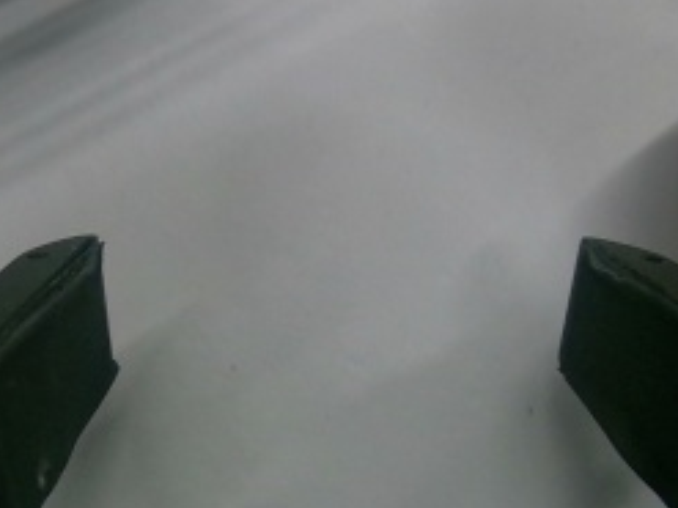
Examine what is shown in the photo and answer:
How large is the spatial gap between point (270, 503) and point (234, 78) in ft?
0.326

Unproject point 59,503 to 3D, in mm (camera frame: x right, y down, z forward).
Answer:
(-49, 44, 99)

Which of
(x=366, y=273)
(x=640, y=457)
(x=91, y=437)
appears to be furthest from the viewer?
(x=366, y=273)

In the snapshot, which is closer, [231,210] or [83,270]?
[83,270]

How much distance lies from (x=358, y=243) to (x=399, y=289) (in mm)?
14

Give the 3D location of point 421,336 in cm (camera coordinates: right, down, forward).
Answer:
(1.6, 1.7, 12.0)

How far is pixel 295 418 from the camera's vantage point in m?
0.110

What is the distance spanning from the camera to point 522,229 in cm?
13.4

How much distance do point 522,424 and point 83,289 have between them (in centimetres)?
8.2

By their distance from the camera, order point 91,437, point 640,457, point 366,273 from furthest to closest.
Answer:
point 366,273
point 91,437
point 640,457

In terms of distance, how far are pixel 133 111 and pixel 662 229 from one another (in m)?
0.124

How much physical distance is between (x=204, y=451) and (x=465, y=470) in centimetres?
4.8

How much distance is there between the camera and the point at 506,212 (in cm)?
13.5

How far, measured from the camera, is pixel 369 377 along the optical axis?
11.5 cm

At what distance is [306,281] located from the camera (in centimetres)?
12.4

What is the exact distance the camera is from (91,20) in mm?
153

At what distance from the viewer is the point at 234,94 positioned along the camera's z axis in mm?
146

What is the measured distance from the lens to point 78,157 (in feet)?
0.437

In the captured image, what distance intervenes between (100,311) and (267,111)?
71mm

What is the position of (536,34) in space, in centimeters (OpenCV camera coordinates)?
(5.2, -5.8, 16.2)

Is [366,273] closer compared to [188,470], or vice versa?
[188,470]

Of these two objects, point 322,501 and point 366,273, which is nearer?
point 322,501

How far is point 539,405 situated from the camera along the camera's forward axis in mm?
115
